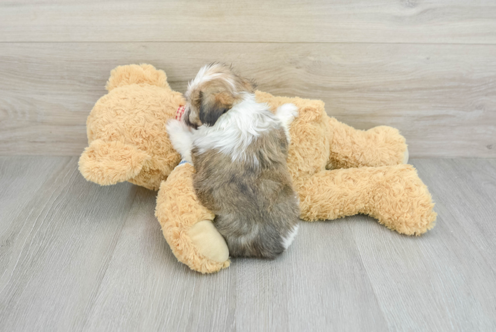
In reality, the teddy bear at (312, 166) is 0.25 m wide.
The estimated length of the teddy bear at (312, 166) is 0.48 m.
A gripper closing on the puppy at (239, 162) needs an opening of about 0.12 m.
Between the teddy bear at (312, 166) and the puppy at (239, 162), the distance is 0.13 m.
